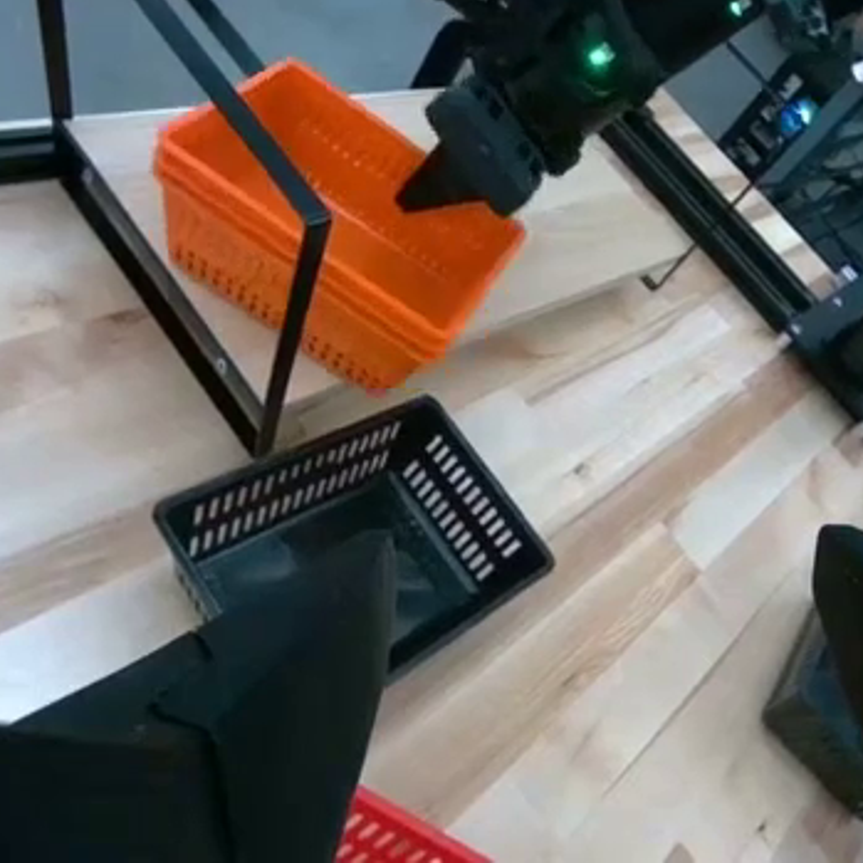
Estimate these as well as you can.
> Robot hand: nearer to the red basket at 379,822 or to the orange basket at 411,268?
red basket
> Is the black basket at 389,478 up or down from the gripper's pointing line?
down
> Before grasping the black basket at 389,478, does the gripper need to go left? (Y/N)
Y
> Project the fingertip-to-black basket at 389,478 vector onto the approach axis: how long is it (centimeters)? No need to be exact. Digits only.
31
